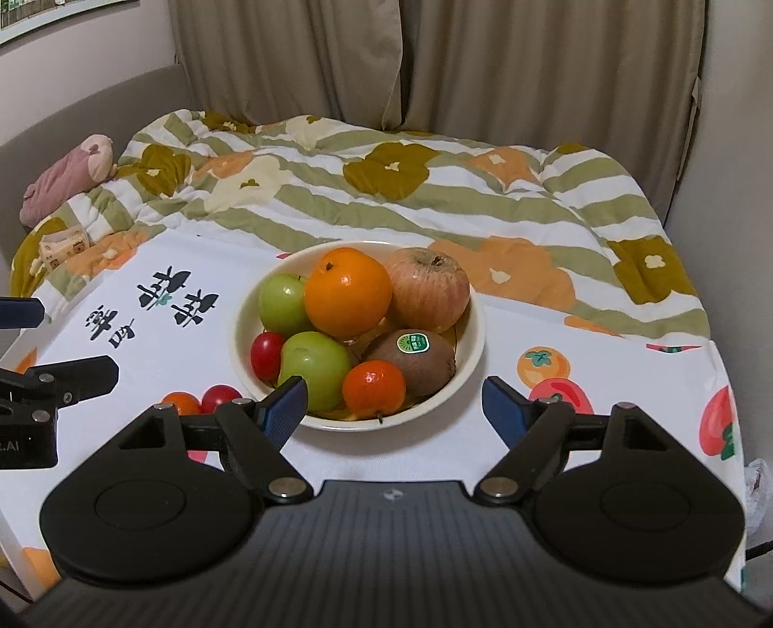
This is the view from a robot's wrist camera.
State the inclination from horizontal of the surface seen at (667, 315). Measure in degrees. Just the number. 29
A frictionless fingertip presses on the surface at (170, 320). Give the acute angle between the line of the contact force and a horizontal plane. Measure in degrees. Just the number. 90
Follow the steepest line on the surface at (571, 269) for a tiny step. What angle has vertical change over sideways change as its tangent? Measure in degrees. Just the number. 7
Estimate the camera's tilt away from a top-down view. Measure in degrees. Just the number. 45
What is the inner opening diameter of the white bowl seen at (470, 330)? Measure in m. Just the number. 0.19
